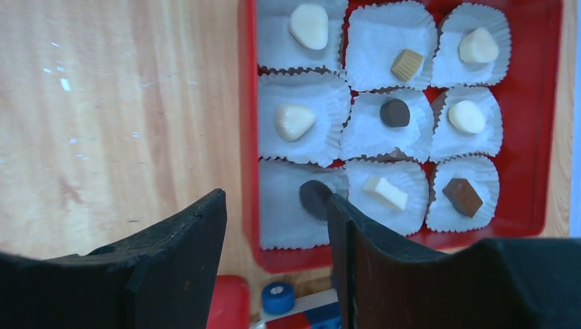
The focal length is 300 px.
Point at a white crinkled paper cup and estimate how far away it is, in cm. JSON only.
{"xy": [317, 90], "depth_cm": 23.1}
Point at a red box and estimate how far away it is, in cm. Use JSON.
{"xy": [525, 92], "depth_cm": 25.8}
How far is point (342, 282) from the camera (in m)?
0.106
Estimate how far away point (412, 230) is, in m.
0.264
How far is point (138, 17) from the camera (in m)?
0.207
